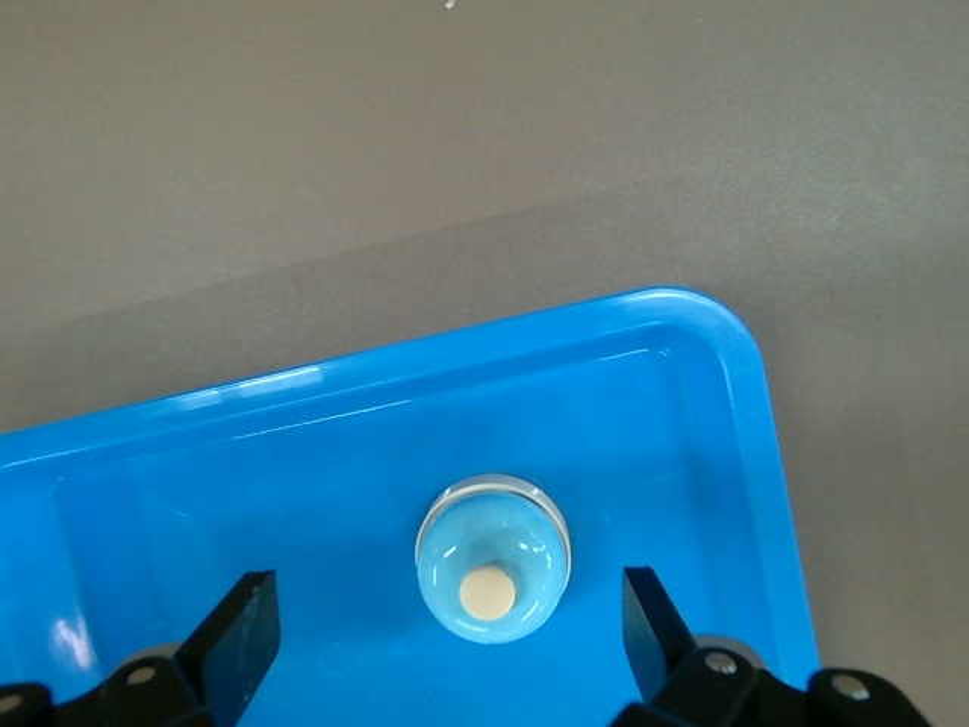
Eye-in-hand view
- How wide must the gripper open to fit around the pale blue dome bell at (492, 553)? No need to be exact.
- ~6 cm
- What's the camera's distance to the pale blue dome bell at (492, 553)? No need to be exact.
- ~22 cm
